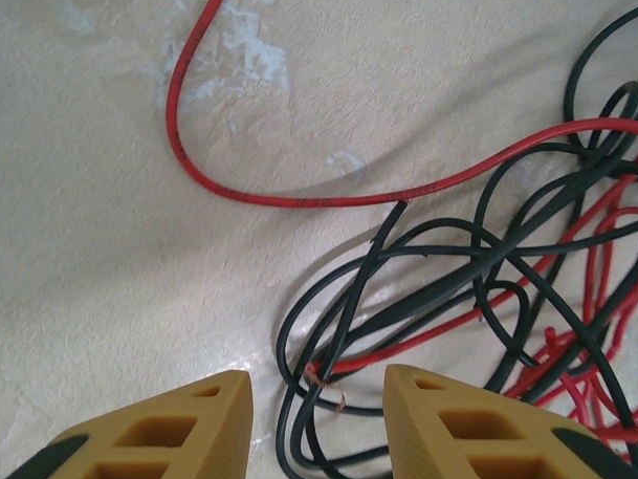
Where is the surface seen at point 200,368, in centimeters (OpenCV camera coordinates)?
(-4.1, 4.5, 14.1)

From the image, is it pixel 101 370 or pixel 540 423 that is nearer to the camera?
pixel 540 423

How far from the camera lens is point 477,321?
170mm

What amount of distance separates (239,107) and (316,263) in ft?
0.191

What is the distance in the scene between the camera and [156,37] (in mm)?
116

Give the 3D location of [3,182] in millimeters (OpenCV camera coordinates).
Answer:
(-90, -16, 113)

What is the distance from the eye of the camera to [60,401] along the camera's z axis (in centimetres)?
13.0

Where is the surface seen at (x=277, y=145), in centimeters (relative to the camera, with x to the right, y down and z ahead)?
(-1.4, -3.1, 13.2)

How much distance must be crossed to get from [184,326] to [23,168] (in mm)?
67

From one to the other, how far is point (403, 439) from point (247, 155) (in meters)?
0.093

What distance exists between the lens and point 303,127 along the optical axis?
0.437 ft

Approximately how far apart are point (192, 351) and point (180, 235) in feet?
0.134

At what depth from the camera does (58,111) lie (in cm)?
11.3

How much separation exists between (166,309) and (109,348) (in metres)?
0.022

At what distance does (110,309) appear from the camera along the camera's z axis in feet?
0.422

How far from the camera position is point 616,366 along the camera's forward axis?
200 mm

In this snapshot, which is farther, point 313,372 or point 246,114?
point 313,372

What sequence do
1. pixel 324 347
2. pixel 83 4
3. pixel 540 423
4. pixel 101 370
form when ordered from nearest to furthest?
pixel 540 423 < pixel 83 4 < pixel 101 370 < pixel 324 347

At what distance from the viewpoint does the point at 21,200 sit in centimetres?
11.5

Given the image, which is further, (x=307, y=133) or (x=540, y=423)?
(x=307, y=133)

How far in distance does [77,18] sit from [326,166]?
8.3 cm

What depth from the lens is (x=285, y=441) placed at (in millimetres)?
157

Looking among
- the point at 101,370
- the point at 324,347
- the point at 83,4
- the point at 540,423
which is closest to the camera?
the point at 540,423
